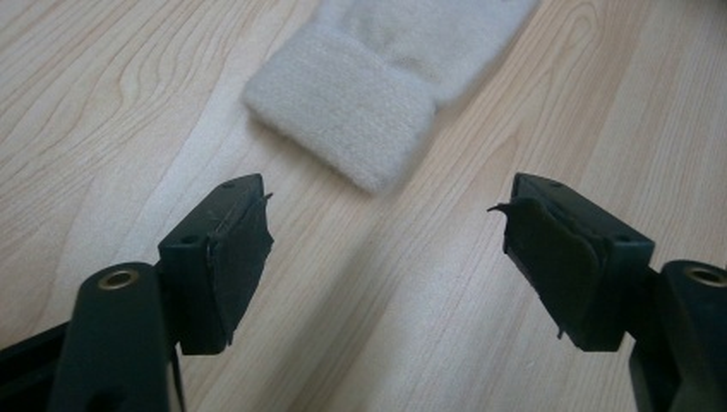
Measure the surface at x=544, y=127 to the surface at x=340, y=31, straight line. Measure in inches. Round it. 4 inches
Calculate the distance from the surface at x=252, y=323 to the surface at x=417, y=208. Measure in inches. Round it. 3 inches
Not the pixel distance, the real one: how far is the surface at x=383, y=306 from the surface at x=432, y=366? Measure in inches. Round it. 1 inch
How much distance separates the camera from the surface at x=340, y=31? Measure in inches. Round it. 7 inches
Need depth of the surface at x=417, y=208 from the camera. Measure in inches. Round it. 6 inches
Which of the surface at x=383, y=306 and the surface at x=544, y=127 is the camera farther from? the surface at x=544, y=127
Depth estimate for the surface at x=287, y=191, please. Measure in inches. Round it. 6 inches
